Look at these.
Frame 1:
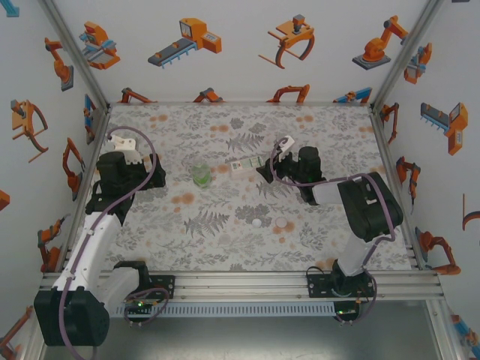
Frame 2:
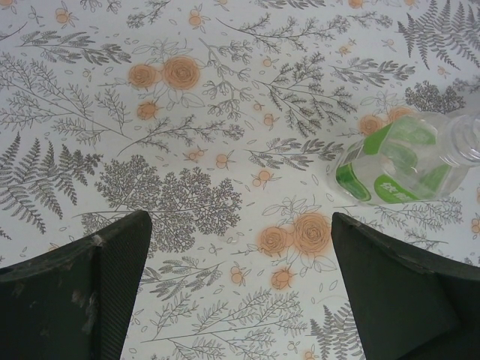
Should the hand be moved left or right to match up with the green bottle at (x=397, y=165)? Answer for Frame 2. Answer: Pretty sure it's right.
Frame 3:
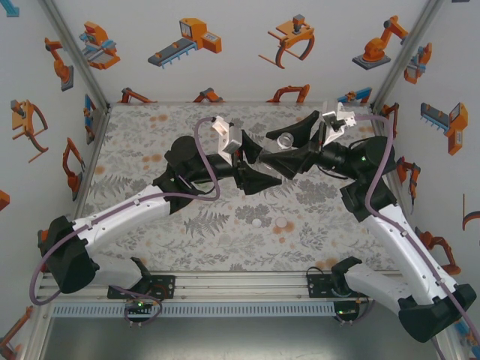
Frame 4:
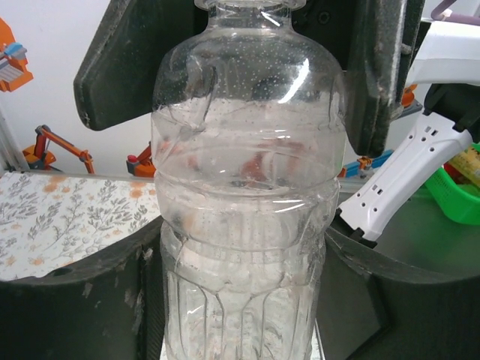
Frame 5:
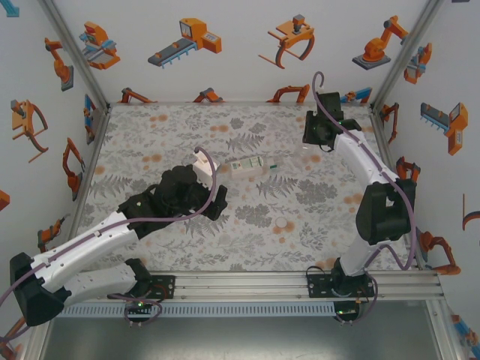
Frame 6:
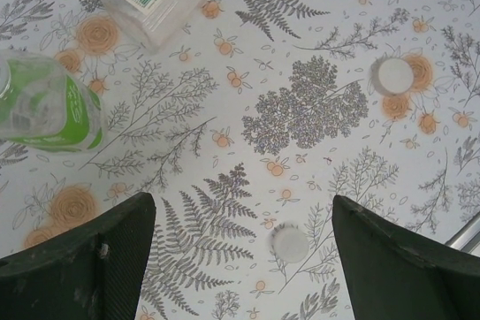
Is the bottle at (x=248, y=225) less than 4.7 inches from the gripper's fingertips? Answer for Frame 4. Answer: yes
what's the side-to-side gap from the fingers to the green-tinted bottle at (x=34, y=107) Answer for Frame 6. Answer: Roughly 5.2 inches left.
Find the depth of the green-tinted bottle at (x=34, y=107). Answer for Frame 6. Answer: Looks like 8.6 inches.
